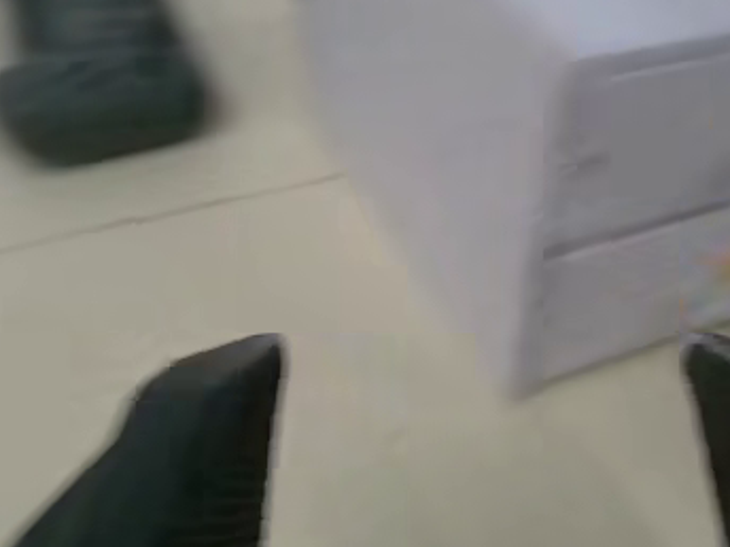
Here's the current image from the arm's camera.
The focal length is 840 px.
Prompt: Work out how far the surface at (699,344) is from the camera's viewpoint. (in meters) A rough figure will do.
Response: 0.09

Prompt: The surface at (724,350) nearer to the lens than the surface at (363,196)?
Response: Yes

Prompt: At what distance from the camera does the surface at (262,469) appear in meters? A rough figure will do.
Response: 0.08

Prompt: How far is the surface at (724,350) away from the surface at (363,196) in meters? A rough figure will do.
Response: 0.27

Prompt: Tell me how far into the scene the surface at (540,145) sits, measured from the camera. (in meters) A rough figure will do.
Response: 0.22

Prompt: I need to know if the surface at (149,418) is closer than 0.05 metres to the camera.
Response: No

